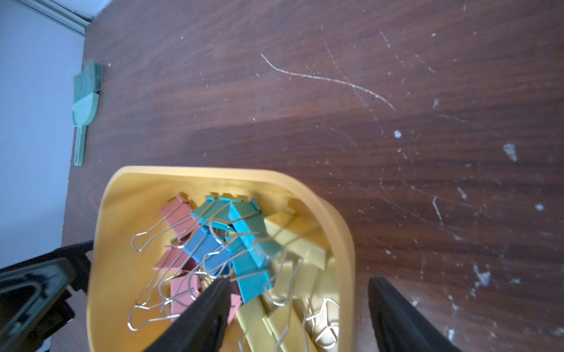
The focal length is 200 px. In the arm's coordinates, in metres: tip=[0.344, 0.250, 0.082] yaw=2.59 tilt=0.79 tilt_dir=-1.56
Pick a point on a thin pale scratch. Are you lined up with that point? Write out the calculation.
Thin pale scratch: at (292, 74)
Where the gripper would land if lowered vertically: (330, 263)
Gap right in the image ~ -0.030 m
Gap up in the image ~ 0.155 m
Image right, in the arm's axes = (cos(yaw), sin(yaw)) = (cos(2.59), sin(2.59)) = (-0.852, 0.524)
Image up, in the arm's axes = (-sin(yaw), cos(yaw)) = (-0.524, -0.852)
Move = gap right * image right + gap up * image up = -0.030 * (-0.852, 0.524) + 0.155 * (-0.524, -0.852) = (-0.056, -0.148) m
Target = tip + move = (0.344, 0.250) + (-0.056, -0.148) = (0.288, 0.102) m
Distance to move = sqrt((-0.056)**2 + (-0.148)**2) = 0.158 m
Lined up (within 0.02 m)? 0.158 >= 0.02, so no
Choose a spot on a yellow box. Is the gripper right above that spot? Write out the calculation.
Yellow box: at (139, 188)
Where the gripper would land if lowered vertically: (330, 263)
Gap right in the image ~ -0.201 m
Gap up in the image ~ 0.058 m
Image right, in the arm's axes = (cos(yaw), sin(yaw)) = (cos(2.59), sin(2.59)) = (-0.852, 0.524)
Image up, in the arm's axes = (-sin(yaw), cos(yaw)) = (-0.524, -0.852)
Move = gap right * image right + gap up * image up = -0.201 * (-0.852, 0.524) + 0.058 * (-0.524, -0.852) = (0.141, -0.155) m
Target = tip + move = (0.344, 0.250) + (0.141, -0.155) = (0.485, 0.095) m
Distance to move = sqrt(0.141**2 + (-0.155)**2) = 0.210 m
Lined up (within 0.02 m)? 0.210 >= 0.02, so no
